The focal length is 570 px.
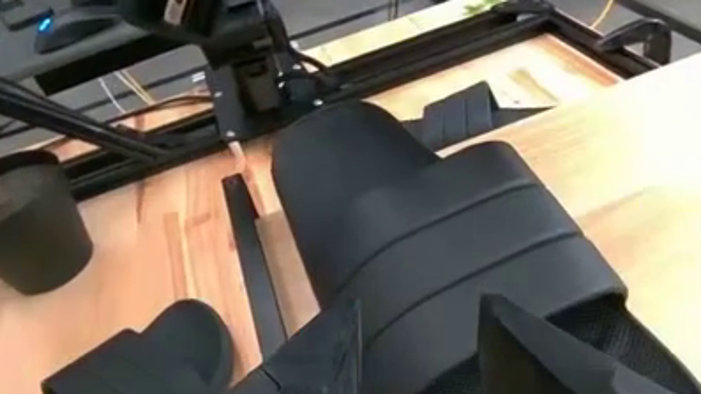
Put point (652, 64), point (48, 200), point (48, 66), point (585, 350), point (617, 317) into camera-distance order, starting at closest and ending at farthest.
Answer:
point (585, 350), point (617, 317), point (48, 200), point (652, 64), point (48, 66)

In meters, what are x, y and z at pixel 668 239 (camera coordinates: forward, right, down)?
(0.253, 0.144, 0.019)

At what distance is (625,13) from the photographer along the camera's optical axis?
272.3cm

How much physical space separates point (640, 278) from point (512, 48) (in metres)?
0.538

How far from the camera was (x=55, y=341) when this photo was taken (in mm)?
507

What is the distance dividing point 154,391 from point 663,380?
31.4cm

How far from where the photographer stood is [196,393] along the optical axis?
39.2cm

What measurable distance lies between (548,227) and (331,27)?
302.6 cm

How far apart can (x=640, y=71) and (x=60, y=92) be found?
2.723 feet

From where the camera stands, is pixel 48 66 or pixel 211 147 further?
pixel 48 66

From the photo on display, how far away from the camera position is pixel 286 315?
464 millimetres

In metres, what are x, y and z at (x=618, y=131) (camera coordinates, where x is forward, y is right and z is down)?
(0.323, 0.153, -0.037)

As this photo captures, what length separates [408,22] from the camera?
2.756ft

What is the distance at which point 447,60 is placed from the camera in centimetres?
72.9

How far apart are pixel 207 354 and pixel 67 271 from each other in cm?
22.1

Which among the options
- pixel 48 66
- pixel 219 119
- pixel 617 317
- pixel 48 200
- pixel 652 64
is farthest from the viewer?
pixel 48 66

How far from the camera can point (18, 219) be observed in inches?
19.86

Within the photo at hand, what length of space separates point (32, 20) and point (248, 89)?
60.2 cm

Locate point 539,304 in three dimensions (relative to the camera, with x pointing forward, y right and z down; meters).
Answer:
(0.183, 0.061, 0.035)

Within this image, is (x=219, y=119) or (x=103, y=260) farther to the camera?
(x=219, y=119)

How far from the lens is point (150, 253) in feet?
1.867

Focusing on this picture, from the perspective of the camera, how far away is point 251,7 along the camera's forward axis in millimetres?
588

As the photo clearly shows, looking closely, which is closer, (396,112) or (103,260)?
(103,260)
